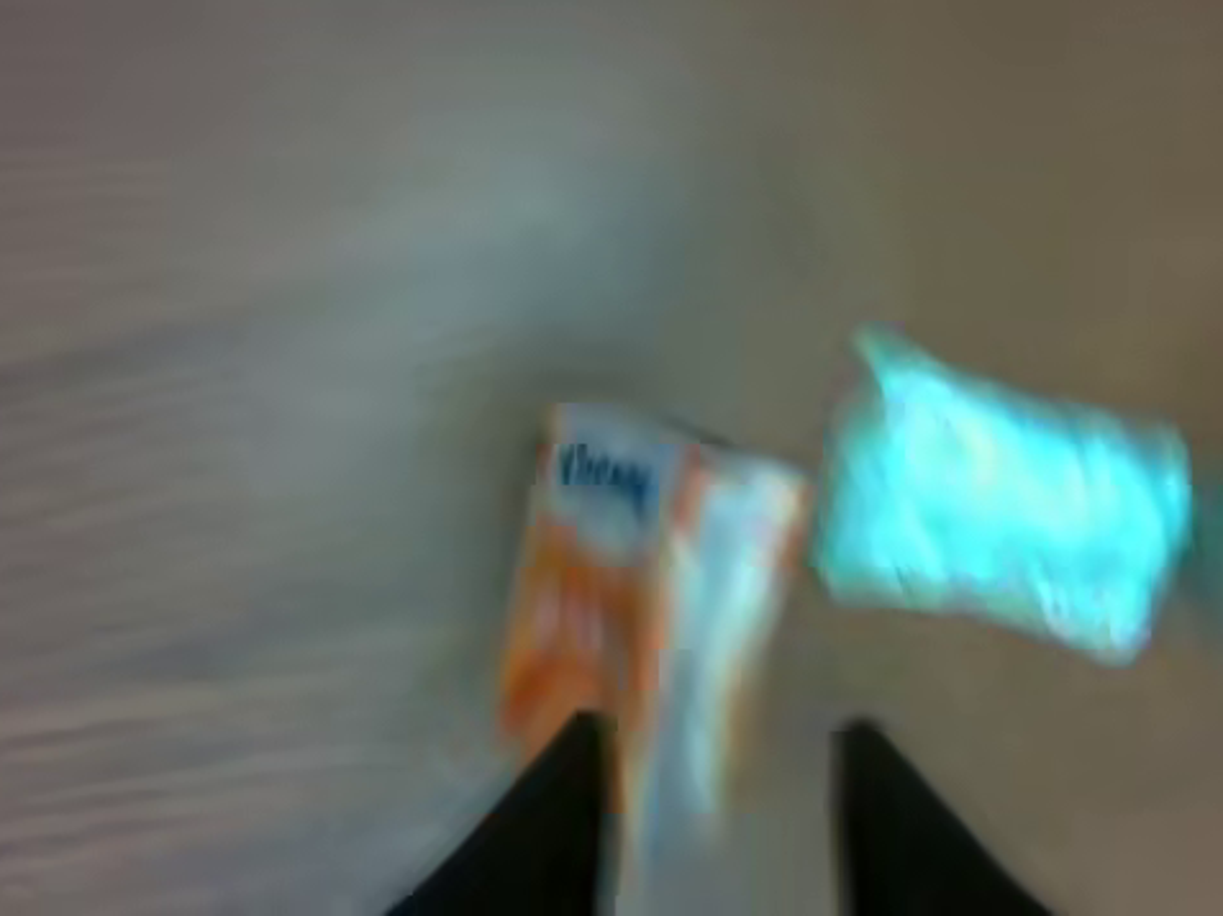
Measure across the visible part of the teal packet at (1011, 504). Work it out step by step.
Actual size ≈ 12.4 cm
Edge pixels: (830, 458), (1180, 548)
Size in pixels = sqrt((1180 - 830)^2 + (548 - 458)^2) = 361 px
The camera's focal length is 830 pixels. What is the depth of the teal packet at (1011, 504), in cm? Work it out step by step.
Distance = focal length * actual size / size in pixels = 830 * 12.4 / 361 = 28.5 cm
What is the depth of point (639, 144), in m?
0.261
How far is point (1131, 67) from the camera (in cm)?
29.3
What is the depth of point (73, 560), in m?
0.238
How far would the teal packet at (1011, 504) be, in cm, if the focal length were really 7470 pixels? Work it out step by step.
Distance = focal length * actual size / size in pixels = 7470 * 12.4 / 361 = 256.6 cm
